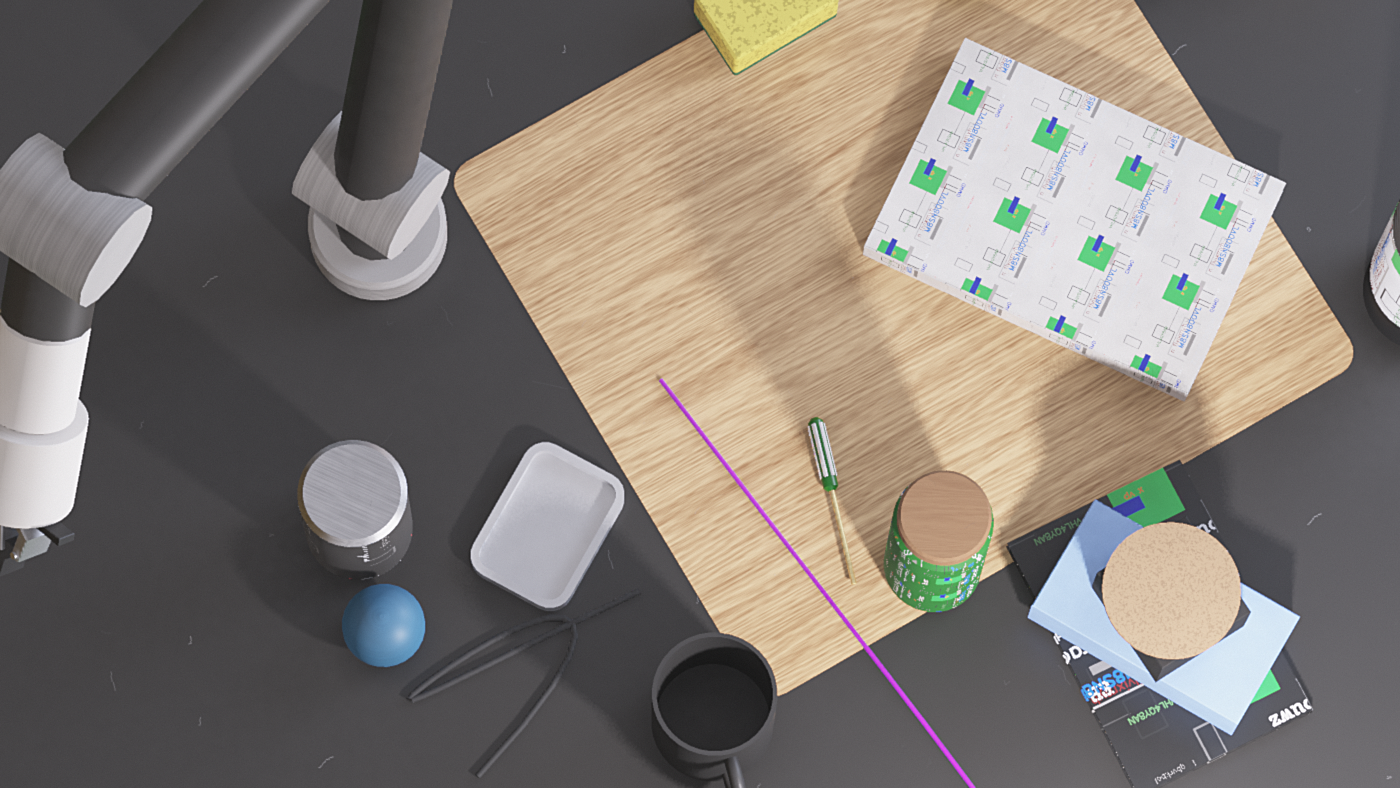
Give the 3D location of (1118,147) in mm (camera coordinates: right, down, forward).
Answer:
(293, -173, 3921)

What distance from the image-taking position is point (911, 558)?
372.9cm

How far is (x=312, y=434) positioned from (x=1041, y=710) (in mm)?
540

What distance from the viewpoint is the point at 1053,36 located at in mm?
3963

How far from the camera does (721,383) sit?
12.783ft

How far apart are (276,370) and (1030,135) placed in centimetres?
55.3

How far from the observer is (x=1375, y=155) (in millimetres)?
3945

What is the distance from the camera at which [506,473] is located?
3.88 meters

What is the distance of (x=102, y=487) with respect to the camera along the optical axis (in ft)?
12.70

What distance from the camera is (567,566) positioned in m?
3.86

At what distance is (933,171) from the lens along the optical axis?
391.4 cm

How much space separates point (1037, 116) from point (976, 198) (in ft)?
0.24

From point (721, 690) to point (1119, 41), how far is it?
1.799 feet

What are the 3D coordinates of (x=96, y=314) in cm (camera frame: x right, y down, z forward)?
(-42.1, -5.5, 390.3)

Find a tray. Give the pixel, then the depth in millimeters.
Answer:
(547, 526), 3867 millimeters

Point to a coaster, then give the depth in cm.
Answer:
(1171, 590), 375.8 cm
